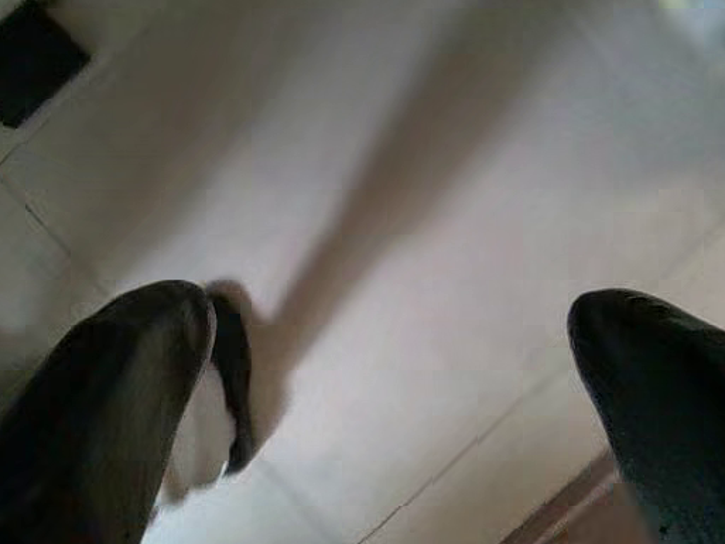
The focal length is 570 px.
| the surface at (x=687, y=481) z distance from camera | 73 millimeters. |
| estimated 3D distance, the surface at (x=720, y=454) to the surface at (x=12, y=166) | 716 millimeters. |
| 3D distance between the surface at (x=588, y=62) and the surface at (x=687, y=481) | 697 millimeters. |
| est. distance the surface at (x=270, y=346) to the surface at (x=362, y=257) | 147 millimeters. |
